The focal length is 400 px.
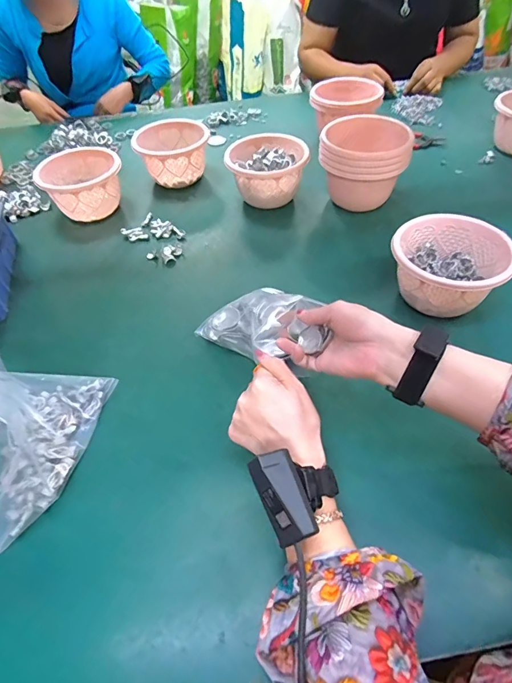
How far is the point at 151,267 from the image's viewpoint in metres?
0.669

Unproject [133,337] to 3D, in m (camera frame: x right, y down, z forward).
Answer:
(-0.174, -0.006, 0.570)

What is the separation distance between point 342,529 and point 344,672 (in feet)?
0.319

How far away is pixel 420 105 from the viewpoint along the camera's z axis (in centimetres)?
101.9

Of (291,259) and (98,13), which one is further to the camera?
(98,13)

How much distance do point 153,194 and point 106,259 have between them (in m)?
0.208

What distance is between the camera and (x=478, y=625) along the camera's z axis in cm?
33.5

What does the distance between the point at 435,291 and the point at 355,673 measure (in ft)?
1.346

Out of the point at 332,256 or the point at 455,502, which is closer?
the point at 455,502

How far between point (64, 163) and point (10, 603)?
707mm

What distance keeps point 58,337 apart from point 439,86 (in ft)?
3.782

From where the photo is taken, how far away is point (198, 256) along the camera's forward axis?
686 mm

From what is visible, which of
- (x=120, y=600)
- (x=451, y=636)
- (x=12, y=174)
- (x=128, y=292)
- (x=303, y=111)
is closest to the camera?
(x=451, y=636)

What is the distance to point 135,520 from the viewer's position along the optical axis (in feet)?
1.342

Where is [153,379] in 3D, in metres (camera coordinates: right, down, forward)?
(-0.133, 0.049, 0.520)

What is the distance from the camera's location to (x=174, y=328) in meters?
0.582

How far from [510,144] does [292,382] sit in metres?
0.844

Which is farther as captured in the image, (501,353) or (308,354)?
(501,353)

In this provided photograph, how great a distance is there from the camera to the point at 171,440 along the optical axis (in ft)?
1.532

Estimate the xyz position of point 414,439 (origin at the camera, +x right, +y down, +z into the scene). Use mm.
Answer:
(174, 107, 439)

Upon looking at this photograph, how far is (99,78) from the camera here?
3.934 ft

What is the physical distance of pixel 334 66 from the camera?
122.0 centimetres

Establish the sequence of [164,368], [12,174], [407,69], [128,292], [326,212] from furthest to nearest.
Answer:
[407,69]
[12,174]
[326,212]
[128,292]
[164,368]
